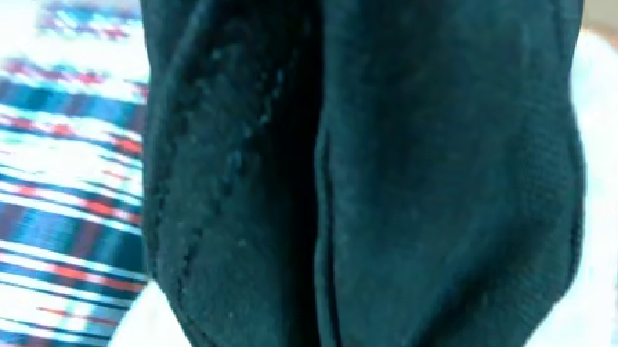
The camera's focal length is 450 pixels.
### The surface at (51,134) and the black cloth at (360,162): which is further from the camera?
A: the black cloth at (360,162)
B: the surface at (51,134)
B

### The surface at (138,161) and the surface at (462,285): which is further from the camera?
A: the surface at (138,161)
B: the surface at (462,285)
A

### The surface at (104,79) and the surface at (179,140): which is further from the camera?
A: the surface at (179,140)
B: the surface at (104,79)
B

